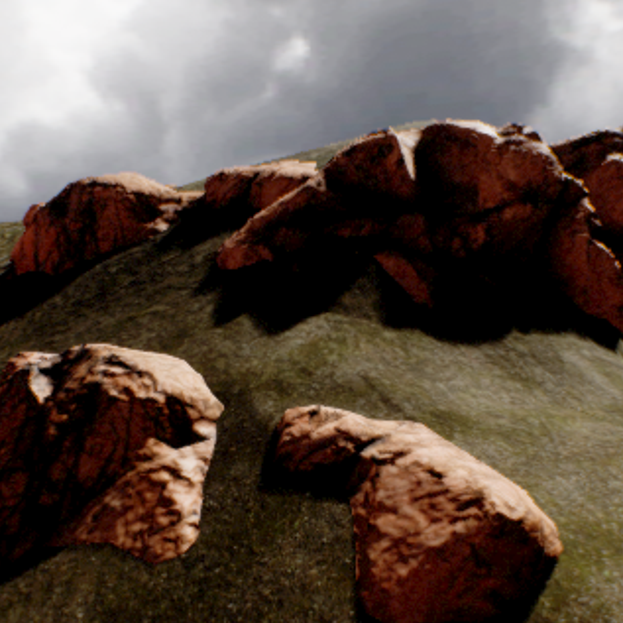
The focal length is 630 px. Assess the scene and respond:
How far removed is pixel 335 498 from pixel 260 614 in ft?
6.94

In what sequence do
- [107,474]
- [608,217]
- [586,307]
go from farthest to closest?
1. [608,217]
2. [586,307]
3. [107,474]

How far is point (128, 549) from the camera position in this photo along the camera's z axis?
31.9ft

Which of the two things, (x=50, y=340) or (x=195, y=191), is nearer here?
(x=50, y=340)

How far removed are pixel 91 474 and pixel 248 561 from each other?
3.78 metres

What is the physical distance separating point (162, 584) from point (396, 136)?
43.2 feet

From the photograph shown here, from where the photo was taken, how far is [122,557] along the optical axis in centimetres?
960

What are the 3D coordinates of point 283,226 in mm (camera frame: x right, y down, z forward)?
(-745, -2187, 17337)

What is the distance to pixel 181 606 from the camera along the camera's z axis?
27.8 ft

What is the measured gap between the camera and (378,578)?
7.85 m

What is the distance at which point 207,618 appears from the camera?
817 cm

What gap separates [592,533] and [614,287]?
1060 centimetres

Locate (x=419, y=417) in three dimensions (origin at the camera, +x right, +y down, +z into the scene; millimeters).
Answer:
(1943, 1956, 11162)

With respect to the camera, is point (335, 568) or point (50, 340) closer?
point (335, 568)

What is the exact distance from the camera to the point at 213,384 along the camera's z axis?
42.0 ft

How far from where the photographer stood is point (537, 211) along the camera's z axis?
17301mm

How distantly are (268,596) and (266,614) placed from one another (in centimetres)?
27

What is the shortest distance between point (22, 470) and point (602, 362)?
1309 centimetres

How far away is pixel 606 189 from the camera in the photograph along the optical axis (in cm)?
2376

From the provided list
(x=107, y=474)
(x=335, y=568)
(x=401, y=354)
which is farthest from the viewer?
(x=401, y=354)

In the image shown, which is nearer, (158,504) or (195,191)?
(158,504)

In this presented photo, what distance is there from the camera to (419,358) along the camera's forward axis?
13287mm

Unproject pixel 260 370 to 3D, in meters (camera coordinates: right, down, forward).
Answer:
(-1.06, 1.28, 12.91)
